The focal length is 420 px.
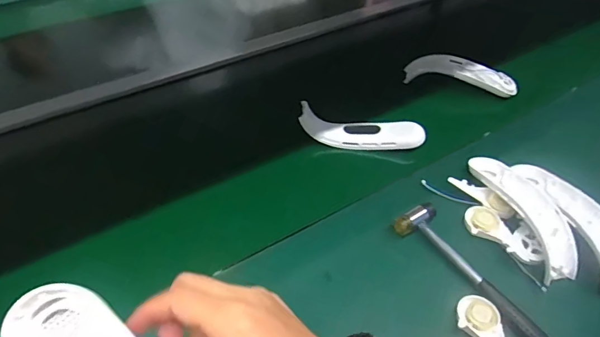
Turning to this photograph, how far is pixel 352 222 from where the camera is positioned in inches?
21.29

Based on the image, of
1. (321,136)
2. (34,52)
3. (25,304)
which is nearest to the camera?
(25,304)

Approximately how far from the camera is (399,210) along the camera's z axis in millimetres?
564

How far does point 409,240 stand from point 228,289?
32.9 cm

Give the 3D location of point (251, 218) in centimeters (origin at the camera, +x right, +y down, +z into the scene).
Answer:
(-7.3, 7.7, 63.1)

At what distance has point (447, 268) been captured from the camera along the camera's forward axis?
50.7 centimetres

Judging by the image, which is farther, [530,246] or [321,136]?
[321,136]

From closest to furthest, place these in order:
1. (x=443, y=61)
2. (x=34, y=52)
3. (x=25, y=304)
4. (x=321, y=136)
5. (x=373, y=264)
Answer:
(x=25, y=304) < (x=373, y=264) < (x=321, y=136) < (x=443, y=61) < (x=34, y=52)

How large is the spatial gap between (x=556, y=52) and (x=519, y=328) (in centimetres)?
56.3

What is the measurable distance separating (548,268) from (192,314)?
43.9cm

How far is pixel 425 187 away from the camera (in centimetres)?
58.9

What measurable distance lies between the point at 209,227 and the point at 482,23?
1429 mm

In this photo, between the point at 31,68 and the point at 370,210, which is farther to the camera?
the point at 31,68

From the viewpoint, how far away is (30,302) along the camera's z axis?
22.4 centimetres

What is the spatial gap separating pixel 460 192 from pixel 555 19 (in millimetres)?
791

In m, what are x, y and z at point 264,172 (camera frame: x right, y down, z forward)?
(-0.055, 0.006, 0.641)

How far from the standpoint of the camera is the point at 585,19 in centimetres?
101.3

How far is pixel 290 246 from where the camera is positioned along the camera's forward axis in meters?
0.513

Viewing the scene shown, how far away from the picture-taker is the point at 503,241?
52.6cm

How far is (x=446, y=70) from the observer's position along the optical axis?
76.1 cm

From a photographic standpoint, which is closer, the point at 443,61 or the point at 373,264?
the point at 373,264

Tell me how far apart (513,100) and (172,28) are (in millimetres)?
1819

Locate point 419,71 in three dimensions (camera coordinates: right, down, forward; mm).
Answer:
(224, -182, 777)
